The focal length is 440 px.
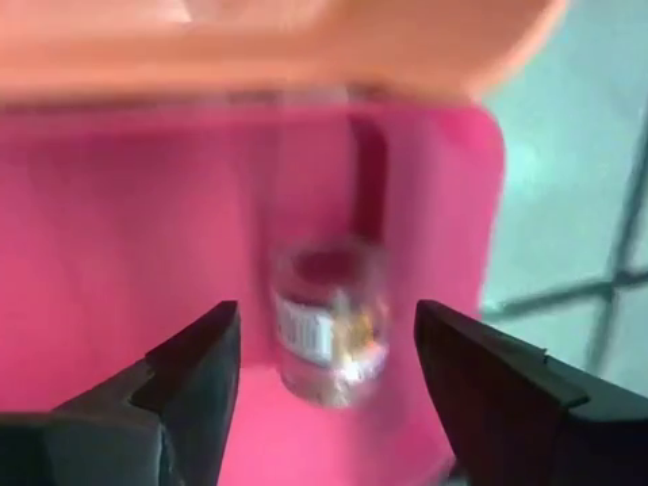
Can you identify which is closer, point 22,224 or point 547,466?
point 547,466

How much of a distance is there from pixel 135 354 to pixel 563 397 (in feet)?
0.503

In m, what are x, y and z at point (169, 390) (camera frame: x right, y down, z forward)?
(-0.022, 0.021, 0.061)

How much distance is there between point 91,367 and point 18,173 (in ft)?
0.258

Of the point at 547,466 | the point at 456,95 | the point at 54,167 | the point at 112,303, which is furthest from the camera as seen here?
the point at 112,303

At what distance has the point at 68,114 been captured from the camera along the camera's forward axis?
13.0cm

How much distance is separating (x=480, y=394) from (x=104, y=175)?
0.420ft

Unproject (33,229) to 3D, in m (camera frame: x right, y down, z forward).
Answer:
(-0.097, -0.005, 0.139)

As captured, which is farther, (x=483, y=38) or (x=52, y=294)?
(x=52, y=294)

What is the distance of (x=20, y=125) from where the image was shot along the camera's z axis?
0.127m

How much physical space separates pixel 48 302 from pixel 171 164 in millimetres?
67

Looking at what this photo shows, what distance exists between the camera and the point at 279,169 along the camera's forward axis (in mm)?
156

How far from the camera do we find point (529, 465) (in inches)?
2.70

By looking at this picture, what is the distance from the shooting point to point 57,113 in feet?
0.424

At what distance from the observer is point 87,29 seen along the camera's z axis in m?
0.119

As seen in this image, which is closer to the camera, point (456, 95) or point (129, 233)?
point (456, 95)

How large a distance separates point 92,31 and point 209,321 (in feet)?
0.304

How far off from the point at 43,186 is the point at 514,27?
14.0cm

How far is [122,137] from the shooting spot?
13.9 centimetres

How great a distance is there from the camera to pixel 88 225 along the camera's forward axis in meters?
0.145

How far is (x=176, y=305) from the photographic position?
16.7 cm

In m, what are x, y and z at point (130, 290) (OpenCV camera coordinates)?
(-0.073, 0.018, 0.159)

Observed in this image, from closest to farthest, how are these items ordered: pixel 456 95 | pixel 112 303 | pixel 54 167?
pixel 456 95
pixel 54 167
pixel 112 303
